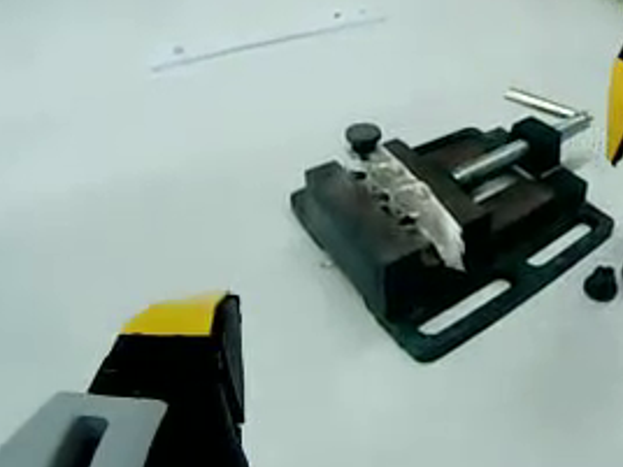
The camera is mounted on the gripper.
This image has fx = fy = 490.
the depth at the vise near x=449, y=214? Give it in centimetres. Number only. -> 22.7
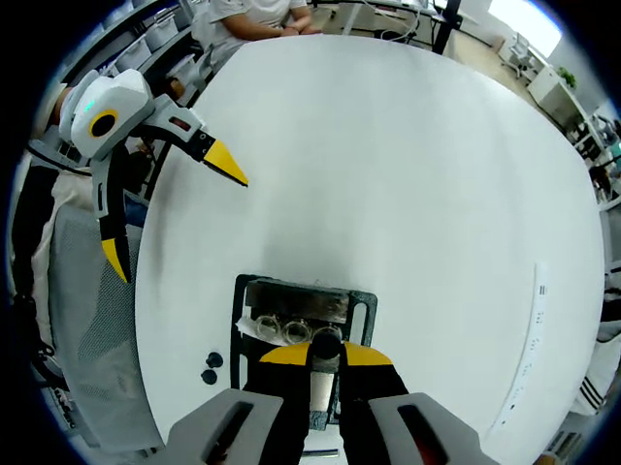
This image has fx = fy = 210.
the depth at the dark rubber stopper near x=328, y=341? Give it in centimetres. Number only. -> 12.1
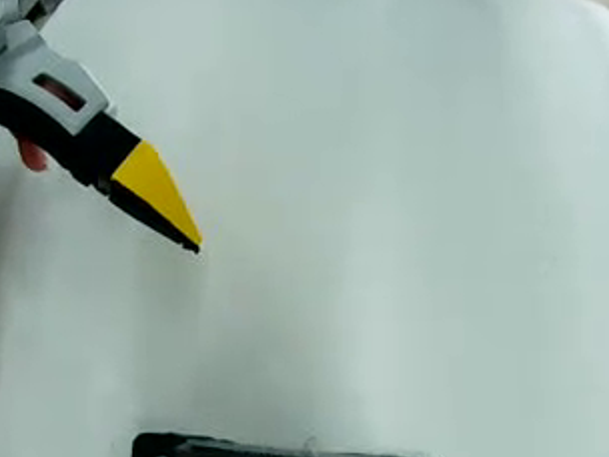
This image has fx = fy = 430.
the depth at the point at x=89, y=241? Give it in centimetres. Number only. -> 21.3
